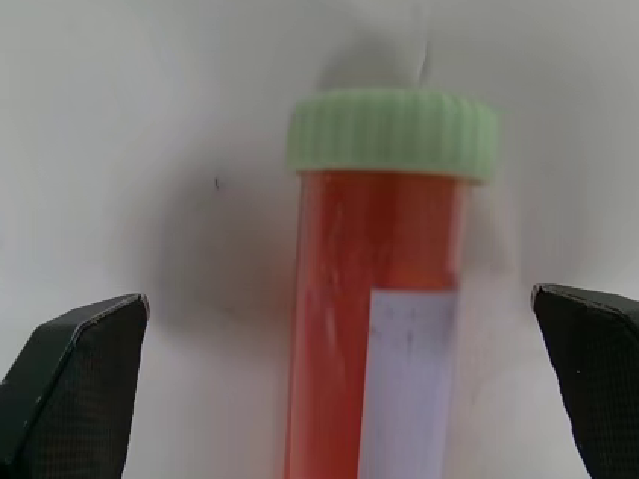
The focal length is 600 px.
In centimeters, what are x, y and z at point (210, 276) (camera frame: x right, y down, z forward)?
(-2.1, 0.7, 11.6)

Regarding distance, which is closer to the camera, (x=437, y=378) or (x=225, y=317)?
(x=437, y=378)

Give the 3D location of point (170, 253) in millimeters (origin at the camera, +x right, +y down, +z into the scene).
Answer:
(-29, 3, 115)

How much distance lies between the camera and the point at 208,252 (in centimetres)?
11.5

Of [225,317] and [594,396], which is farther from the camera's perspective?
[225,317]

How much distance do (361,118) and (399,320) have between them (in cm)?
3.0

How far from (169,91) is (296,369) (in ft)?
0.188

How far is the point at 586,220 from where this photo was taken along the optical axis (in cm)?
11.5

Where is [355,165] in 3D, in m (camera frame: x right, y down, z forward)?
(0.005, -0.010, 0.087)

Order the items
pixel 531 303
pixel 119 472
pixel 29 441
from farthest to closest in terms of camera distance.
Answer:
pixel 531 303
pixel 119 472
pixel 29 441

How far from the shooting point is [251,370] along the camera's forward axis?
0.116 meters

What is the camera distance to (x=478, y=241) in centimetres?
11.4

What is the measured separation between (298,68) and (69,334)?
66mm

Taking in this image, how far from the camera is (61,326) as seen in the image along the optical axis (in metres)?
0.075

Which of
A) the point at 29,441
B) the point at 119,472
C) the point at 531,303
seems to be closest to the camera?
the point at 29,441

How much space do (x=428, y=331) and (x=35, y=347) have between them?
0.055m

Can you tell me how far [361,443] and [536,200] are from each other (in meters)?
0.056

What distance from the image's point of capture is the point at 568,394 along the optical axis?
0.094 metres

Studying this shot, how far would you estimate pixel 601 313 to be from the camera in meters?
0.083

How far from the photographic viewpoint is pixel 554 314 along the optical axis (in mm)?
98

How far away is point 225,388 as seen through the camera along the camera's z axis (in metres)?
0.116

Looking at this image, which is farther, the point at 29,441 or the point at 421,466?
the point at 421,466

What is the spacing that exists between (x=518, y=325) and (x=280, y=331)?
0.148ft
